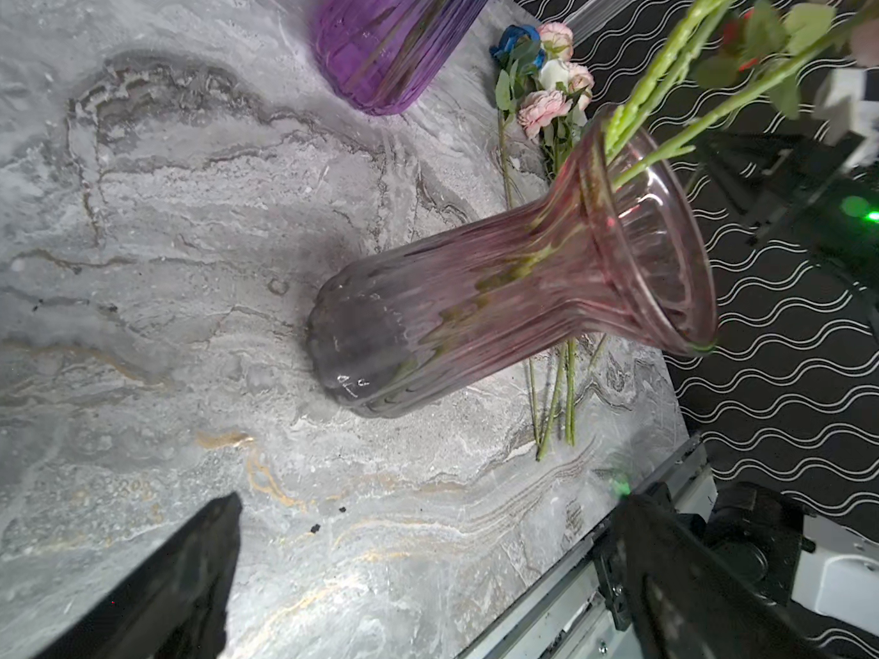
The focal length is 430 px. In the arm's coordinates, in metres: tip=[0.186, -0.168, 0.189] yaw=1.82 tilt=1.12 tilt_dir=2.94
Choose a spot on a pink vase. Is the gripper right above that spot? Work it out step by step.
Pink vase: at (444, 309)
Going straight down, the gripper lands at: (193, 519)
Offset right in the picture ~ 0.061 m
Offset up in the picture ~ 0.087 m
Picture right, in the arm's axes = (cos(yaw), sin(yaw)) = (cos(1.82), sin(1.82)) = (-0.247, 0.969)
Picture up, in the arm's axes = (-sin(yaw), cos(yaw)) = (-0.969, -0.247)
Move = offset right * picture right + offset up * picture up = 0.061 * (-0.247, 0.969) + 0.087 * (-0.969, -0.247) = (-0.099, 0.038) m
Target = tip + move = (0.186, -0.168) + (-0.099, 0.038) = (0.087, -0.130) m
Length of the move = sqrt((-0.099)**2 + 0.038**2) = 0.106 m
Lined up (within 0.02 m)? 0.106 >= 0.02, so no
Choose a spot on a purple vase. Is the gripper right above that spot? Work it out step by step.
Purple vase: at (405, 2)
Going straight down, the gripper lands at: (193, 519)
Offset right in the picture ~ 0.044 m
Offset up in the picture ~ 0.320 m
Picture right, in the arm's axes = (cos(yaw), sin(yaw)) = (cos(1.82), sin(1.82)) = (-0.247, 0.969)
Picture up, in the arm's axes = (-sin(yaw), cos(yaw)) = (-0.969, -0.247)
Move = offset right * picture right + offset up * picture up = 0.044 * (-0.247, 0.969) + 0.320 * (-0.969, -0.247) = (-0.321, -0.036) m
Target = tip + move = (0.186, -0.168) + (-0.321, -0.036) = (-0.135, -0.204) m
Length of the move = sqrt((-0.321)**2 + (-0.036)**2) = 0.323 m
Lined up (within 0.02 m)? 0.323 >= 0.02, so no
